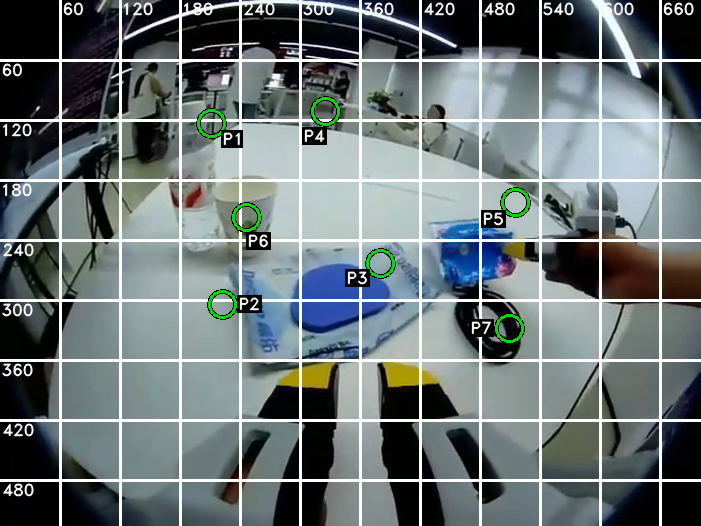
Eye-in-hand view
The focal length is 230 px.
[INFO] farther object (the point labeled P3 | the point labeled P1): the point labeled P1
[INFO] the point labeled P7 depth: 0.26 metres
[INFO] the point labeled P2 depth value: 0.20 metres
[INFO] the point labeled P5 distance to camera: 0.88 metres
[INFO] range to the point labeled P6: 0.22 metres
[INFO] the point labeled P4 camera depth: 2.58 metres
